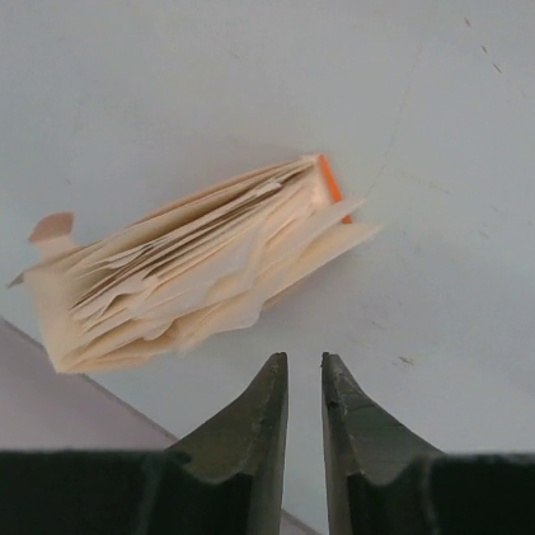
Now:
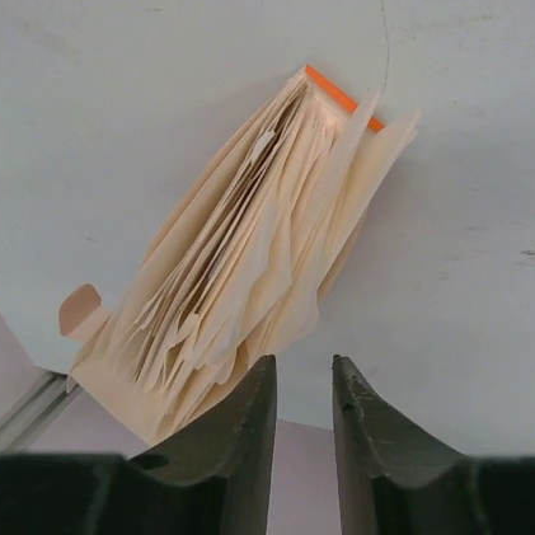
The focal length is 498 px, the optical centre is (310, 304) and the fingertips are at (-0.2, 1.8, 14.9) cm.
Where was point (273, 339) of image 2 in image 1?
[213, 322]
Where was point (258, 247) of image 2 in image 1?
[237, 252]
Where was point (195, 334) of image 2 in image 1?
[148, 292]
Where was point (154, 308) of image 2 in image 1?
[130, 257]
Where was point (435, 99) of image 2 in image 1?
[393, 224]
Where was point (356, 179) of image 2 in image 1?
[317, 247]
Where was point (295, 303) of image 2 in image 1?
[243, 304]
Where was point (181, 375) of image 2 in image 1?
[115, 319]
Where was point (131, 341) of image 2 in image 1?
[93, 273]
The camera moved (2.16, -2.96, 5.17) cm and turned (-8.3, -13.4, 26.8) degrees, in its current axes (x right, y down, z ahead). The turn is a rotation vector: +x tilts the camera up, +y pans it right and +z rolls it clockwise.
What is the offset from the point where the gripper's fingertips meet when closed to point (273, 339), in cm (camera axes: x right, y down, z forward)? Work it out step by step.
Same point in image 1: (213, 322)
Lens distortion: small
Without the rotation = (213, 322) rotated by (8.3, 13.4, -26.8) degrees = (328, 267)
Shift in y = 267 - 339 = -72 px
Pixels from centre = 267 - 304 = -37 px
Depth = (focal length · move down - pixels from centre · move ahead) / shift = (498 · (-2.96) - (-37) · 5.17) / (-72) = (-1474.08 - (-191.29)) / (-72) = -1282.79 / (-72) = 17.8 cm
Right of the camera = (x - centre x) · depth / focal length = (273 - 310) · 17.8 / 498 = -1.3 cm
Down from the camera = (y - centre y) · depth / focal length = (339 - 304) · 17.8 / 498 = 1.3 cm
From the fingertips = (right, down, depth) - fingertips = (-1.3, 1.3, 17.8) - (-0.2, 1.8, 14.9) = (-1.1, -0.5, 2.9) cm
Between the fingers? no
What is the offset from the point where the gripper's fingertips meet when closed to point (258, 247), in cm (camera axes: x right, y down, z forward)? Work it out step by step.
Same point in image 1: (237, 252)
Lens distortion: small
Without the rotation = (237, 252) rotated by (8.3, 13.4, -26.8) degrees = (317, 193)
Shift in x = 317 - 258 = 59 px
Pixels from centre = 317 - 310 = 7 px
Depth = (focal length · move right - pixels from centre · move ahead) / shift = (498 · 2.16 - 7 · 5.17) / 59 = (1075.68 - 36.19) / 59 = 1039.49 / 59 = 17.6 cm
Right of the camera = (x - centre x) · depth / focal length = (258 - 310) · 17.6 / 498 = -1.8 cm
Down from the camera = (y - centre y) · depth / focal length = (247 - 304) · 17.6 / 498 = -2.0 cm
From the fingertips = (right, down, depth) - fingertips = (-1.8, -2.0, 17.6) - (-0.2, 1.8, 14.9) = (-1.6, -3.8, 2.7) cm
Between the fingers? no
